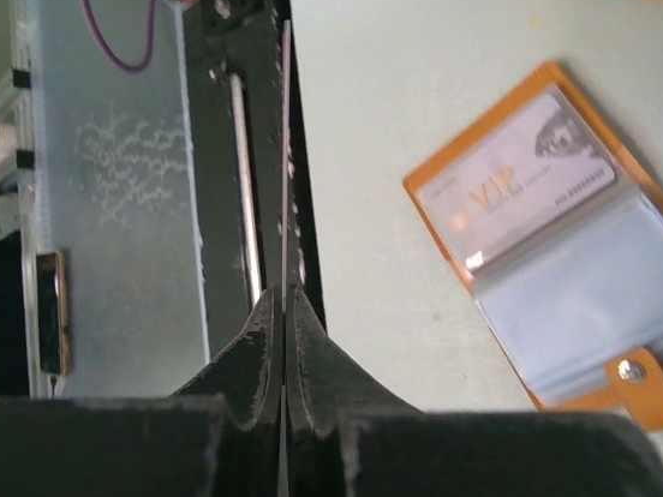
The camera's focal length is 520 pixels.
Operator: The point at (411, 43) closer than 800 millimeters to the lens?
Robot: Yes
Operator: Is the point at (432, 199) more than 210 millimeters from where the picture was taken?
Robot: Yes
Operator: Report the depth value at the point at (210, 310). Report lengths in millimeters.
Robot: 445 millimeters
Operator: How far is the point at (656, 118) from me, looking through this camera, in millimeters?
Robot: 244 millimeters
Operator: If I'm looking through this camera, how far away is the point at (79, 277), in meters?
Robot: 0.618 meters
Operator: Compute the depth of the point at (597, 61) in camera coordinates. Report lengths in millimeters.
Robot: 258 millimeters
